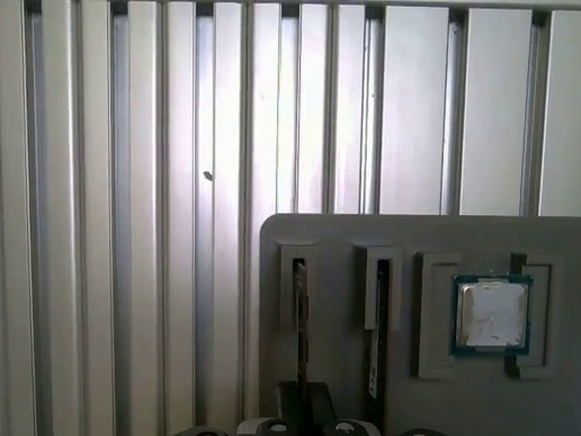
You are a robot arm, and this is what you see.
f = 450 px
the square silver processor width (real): 3.3 centimetres
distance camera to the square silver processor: 20.0 centimetres
